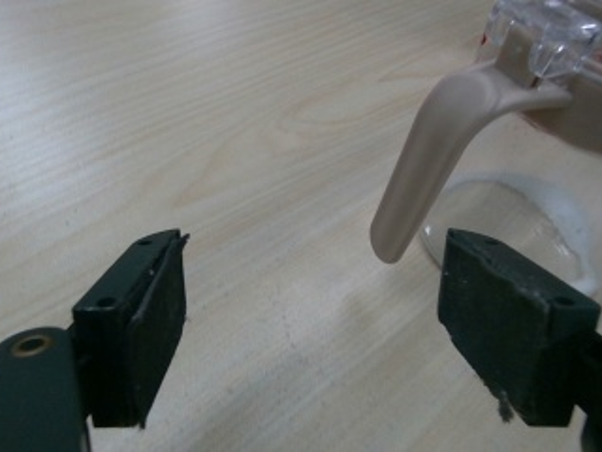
Next, the distance between the surface at column 377, row 345 and the surface at column 198, row 251. (Unit: cm) -> 8.0 centimetres
Tell which is farther away: the surface at column 597, row 383 or the surface at column 57, row 245. -> The surface at column 57, row 245, by depth.
Determine whether the surface at column 204, row 243 is positioned at a distance of less than 41 centimetres from the camera. -> yep
How far would I have to move to get from the surface at column 57, row 245 to the surface at column 204, row 243 in a straight line (cm)? -> Roughly 6.0 centimetres in a straight line.
